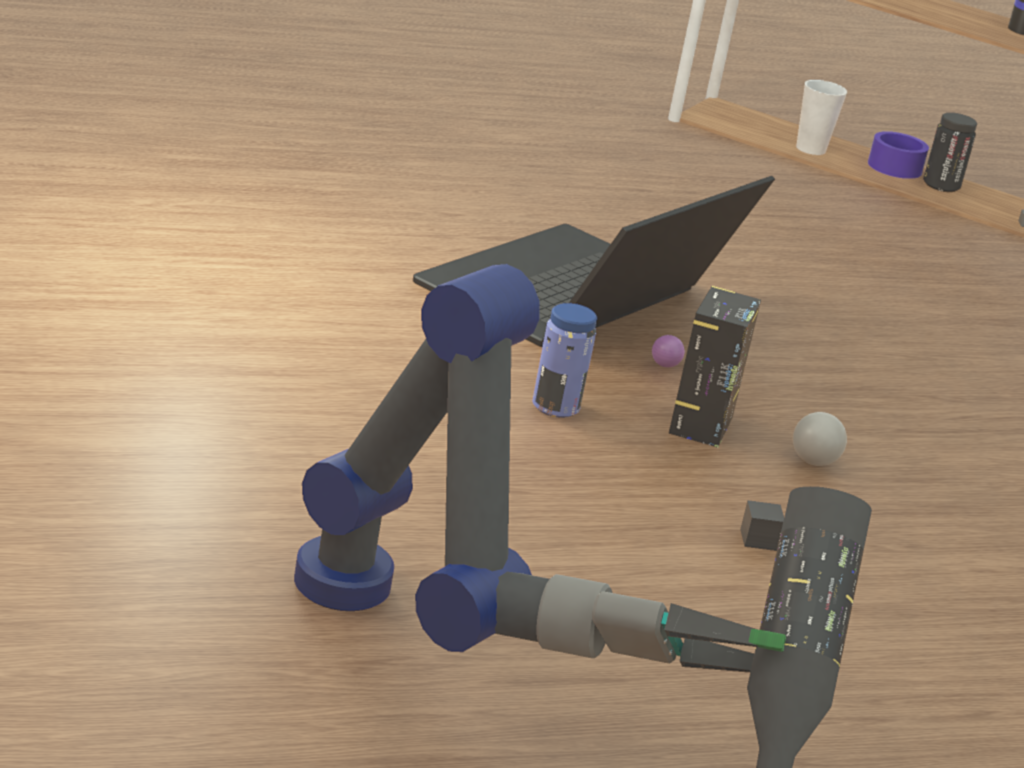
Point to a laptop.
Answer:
(626, 267)

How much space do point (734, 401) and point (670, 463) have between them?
15.1 cm

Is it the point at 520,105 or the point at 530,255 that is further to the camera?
the point at 520,105

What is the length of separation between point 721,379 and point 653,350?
22.2 cm

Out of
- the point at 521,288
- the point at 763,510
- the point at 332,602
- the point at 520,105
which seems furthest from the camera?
the point at 520,105

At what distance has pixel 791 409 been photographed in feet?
9.114

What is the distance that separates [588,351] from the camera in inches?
102.80

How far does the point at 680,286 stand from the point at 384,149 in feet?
1.977

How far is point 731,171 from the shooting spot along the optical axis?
354.1 cm

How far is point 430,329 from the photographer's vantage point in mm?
1995

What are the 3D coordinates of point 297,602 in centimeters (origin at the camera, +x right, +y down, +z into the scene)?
(-22.0, 22.4, 218.4)

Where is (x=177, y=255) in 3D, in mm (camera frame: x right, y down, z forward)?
(-453, -174, 2883)

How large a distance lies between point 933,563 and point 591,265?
2.584 feet

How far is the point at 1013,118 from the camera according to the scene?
4063mm

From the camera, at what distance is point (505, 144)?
11.402ft

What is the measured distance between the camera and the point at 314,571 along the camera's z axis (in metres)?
2.176

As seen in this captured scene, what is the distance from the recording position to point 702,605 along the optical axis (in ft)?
7.581

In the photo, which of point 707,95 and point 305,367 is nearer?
point 305,367
